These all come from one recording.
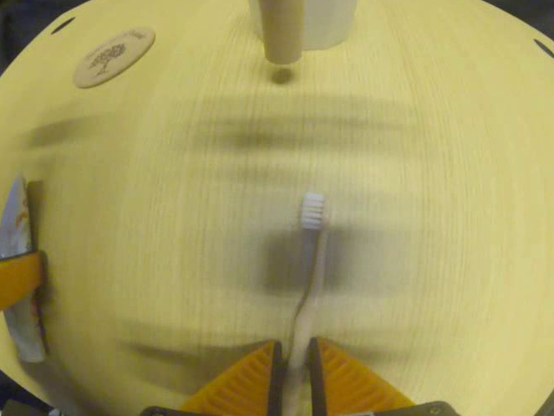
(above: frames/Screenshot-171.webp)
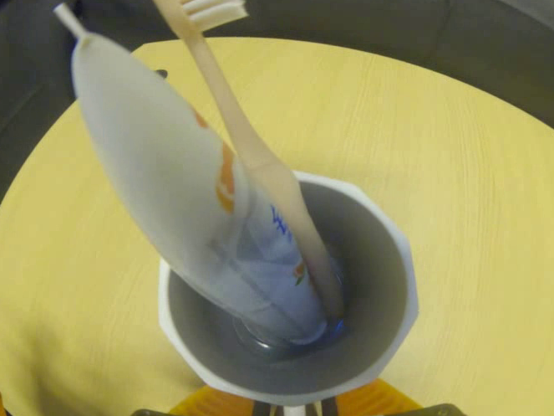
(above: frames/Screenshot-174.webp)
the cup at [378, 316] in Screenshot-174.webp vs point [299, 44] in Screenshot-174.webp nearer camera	cup at [378, 316] in Screenshot-174.webp
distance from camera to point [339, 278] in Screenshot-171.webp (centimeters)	14
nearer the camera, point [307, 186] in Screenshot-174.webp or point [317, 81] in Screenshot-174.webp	point [307, 186] in Screenshot-174.webp
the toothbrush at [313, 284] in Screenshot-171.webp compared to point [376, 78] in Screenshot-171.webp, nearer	toothbrush at [313, 284] in Screenshot-171.webp
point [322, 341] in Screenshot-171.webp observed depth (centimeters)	13
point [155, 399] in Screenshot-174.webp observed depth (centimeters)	15
